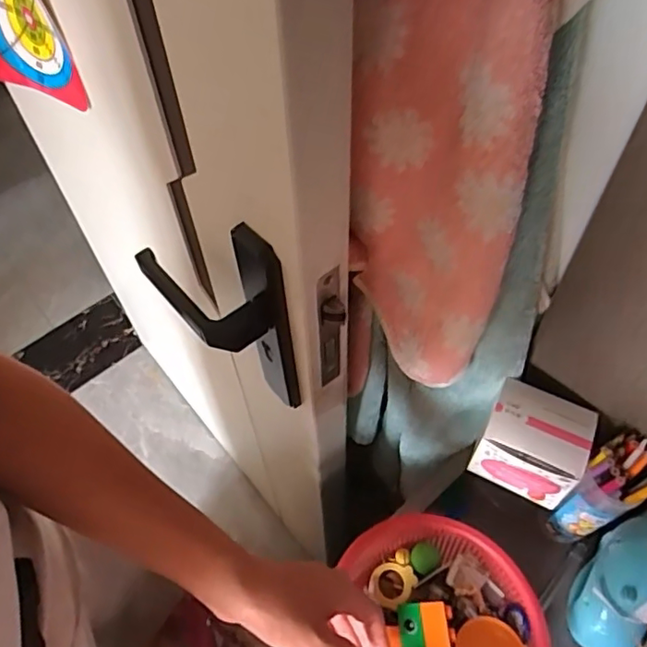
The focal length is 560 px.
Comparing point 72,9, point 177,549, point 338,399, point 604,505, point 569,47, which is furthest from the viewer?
point 338,399

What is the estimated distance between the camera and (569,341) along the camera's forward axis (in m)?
0.480

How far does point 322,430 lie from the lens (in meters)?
0.605

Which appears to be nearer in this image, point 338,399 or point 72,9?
point 72,9

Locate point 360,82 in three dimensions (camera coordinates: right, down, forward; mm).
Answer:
(21, -148, 332)

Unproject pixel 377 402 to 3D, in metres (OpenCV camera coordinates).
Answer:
(0.057, 0.084, 0.647)

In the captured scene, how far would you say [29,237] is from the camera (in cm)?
177.4

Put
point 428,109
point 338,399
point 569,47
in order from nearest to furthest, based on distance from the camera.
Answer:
point 569,47
point 428,109
point 338,399

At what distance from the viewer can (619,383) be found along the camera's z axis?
46.6cm

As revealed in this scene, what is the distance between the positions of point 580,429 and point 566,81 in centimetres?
28.5

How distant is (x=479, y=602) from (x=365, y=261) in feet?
1.014

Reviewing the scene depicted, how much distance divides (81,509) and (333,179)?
0.900 ft

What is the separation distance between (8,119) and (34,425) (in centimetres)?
191.4

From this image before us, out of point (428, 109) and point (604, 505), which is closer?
point (428, 109)

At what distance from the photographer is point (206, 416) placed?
1.334 m

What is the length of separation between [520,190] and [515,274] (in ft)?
0.336

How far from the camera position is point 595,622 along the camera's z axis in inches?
19.51

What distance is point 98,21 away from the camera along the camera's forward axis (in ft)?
1.300

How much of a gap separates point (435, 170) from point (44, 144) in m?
0.826

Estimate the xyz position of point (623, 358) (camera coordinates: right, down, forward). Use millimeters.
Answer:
(226, 23, 447)

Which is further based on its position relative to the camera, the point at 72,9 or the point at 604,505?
the point at 604,505

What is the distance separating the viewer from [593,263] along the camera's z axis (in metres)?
0.412

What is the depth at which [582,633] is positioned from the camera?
508 millimetres
